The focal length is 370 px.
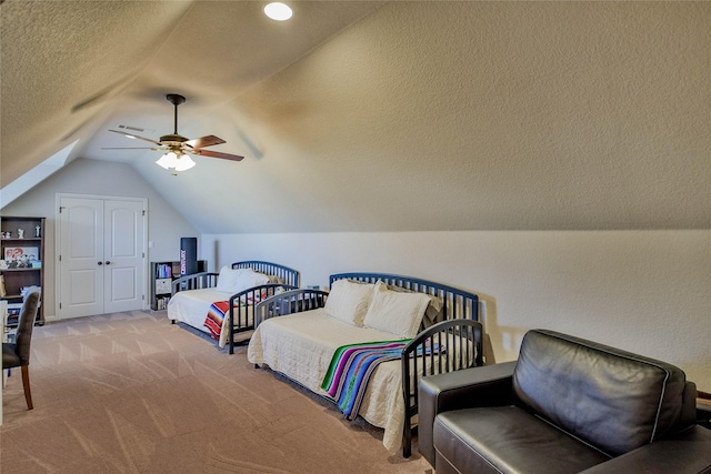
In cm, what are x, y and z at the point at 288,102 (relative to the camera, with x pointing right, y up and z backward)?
(-54, 109, -300)

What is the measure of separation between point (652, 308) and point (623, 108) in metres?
1.28

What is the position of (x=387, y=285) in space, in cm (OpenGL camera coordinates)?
(33, -50, -382)

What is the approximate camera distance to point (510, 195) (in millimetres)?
2645

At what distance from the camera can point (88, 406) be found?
2.94 m

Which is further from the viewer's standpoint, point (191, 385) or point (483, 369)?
point (191, 385)

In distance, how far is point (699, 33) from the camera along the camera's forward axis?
1.42m

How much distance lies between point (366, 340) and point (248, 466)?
1254mm

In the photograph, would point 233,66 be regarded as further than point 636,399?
Yes

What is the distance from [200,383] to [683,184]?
380 centimetres

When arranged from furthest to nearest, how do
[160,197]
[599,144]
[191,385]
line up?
[160,197], [191,385], [599,144]

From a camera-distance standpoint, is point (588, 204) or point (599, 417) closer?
point (599, 417)

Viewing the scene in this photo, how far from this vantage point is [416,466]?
2.20m

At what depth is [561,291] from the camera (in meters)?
2.66

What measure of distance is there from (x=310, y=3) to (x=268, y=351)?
288 cm

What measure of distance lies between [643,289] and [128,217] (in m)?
7.06

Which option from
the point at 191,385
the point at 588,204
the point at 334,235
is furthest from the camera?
the point at 334,235

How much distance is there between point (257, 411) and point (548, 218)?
2.60 metres

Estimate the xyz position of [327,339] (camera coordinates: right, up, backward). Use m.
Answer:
(-0.24, -0.85, -3.09)

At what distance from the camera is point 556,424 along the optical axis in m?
1.87

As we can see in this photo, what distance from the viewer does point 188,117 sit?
3881mm

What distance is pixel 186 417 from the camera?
9.05 feet

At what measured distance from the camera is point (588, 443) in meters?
1.71
